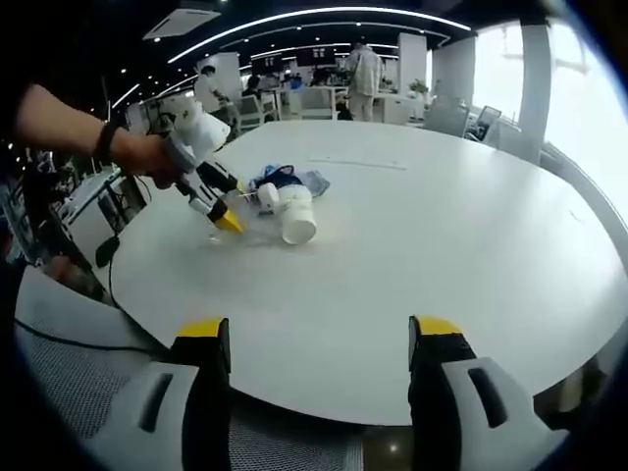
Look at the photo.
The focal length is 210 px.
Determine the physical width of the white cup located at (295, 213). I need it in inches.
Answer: 2.1 inches
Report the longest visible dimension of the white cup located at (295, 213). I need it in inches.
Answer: 3.8 inches
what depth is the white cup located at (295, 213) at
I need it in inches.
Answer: 11.9 inches
